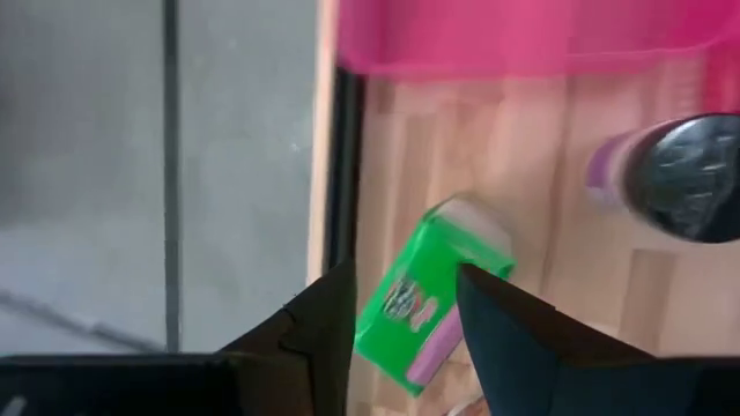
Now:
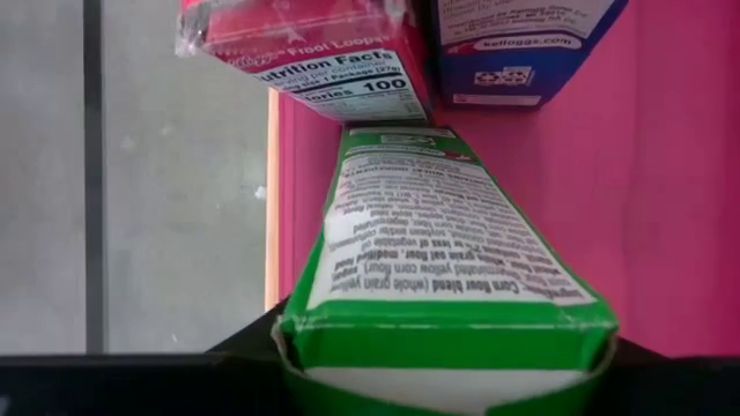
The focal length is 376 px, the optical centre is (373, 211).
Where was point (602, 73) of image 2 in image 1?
out of view
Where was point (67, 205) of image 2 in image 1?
[150, 116]
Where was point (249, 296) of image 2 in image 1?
[301, 195]
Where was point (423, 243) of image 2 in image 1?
out of view
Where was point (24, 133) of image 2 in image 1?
[116, 53]
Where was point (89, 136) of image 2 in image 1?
[167, 54]
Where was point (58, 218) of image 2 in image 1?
[142, 129]
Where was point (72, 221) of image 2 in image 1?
[153, 130]
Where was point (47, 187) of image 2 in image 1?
[134, 101]
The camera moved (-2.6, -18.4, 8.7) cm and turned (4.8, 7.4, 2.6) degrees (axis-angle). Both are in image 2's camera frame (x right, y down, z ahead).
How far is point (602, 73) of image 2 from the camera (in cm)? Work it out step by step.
Match in image 1: out of view, so can't triangulate
Depth by eye ≈ 16.0 cm
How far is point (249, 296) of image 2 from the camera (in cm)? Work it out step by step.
Match in image 1: (301, 195)
Lens distortion: small
With the camera's turn undone = (301, 195) rotated by (-4.8, -7.4, -2.6) degrees = (249, 231)
Shift in y = 231 - 296 = -65 px
Pixels from centre = 231 - 211 = 20 px
Depth = (focal length × move down - pixels from centre × move ahead) / shift = (376 × (-18.4) - 20 × 8.7) / (-65) = (-6918.4 - 174) / (-65) = -7092.4 / (-65) = 109.1 cm
